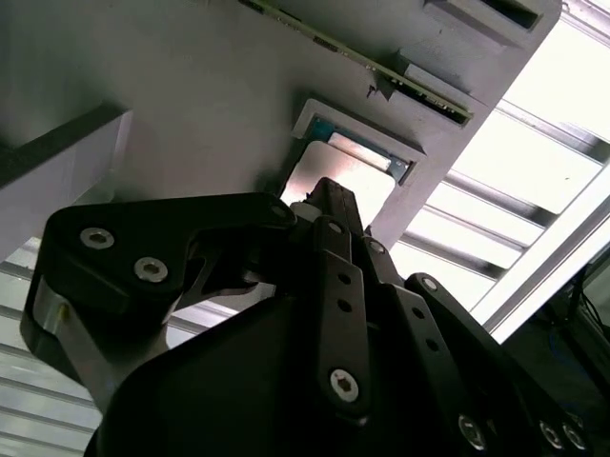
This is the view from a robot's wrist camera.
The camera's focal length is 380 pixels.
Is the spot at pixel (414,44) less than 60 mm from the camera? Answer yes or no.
No.
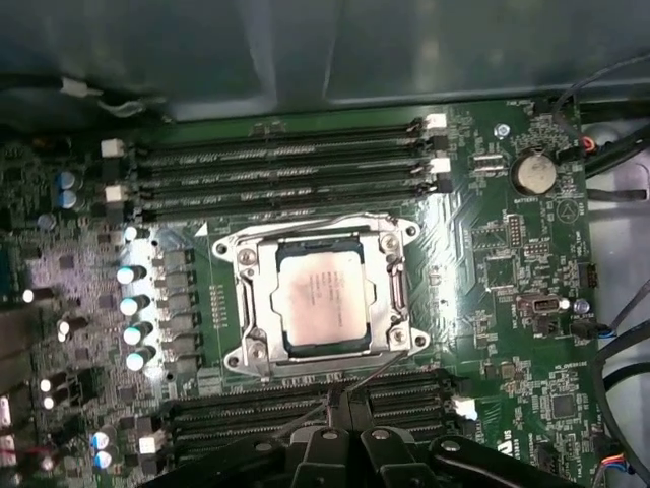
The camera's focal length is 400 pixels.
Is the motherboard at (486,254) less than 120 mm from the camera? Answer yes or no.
No.
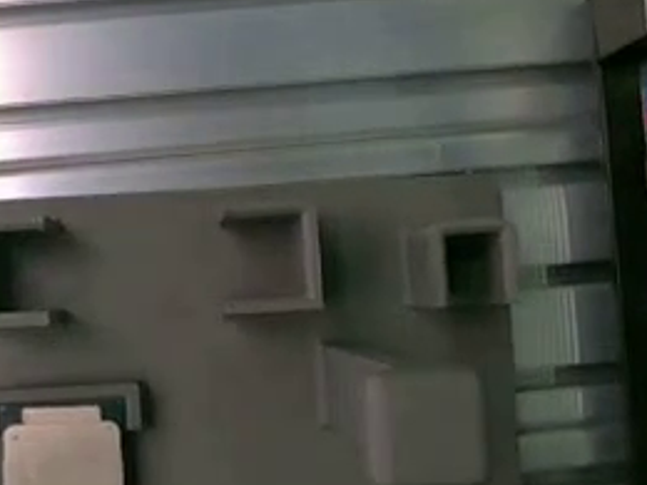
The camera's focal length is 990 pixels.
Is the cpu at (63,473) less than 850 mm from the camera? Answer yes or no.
Yes.
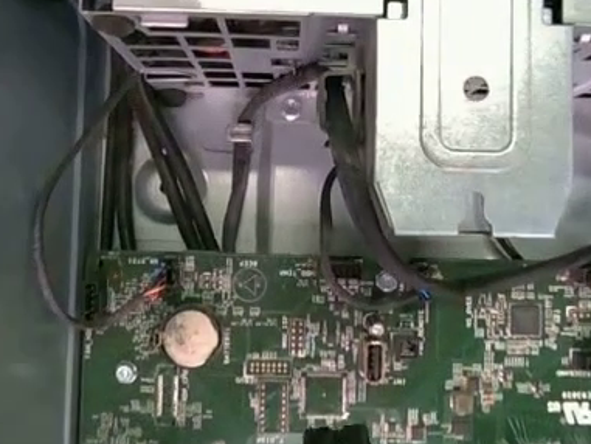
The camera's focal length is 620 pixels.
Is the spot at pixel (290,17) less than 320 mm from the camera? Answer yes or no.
Yes.
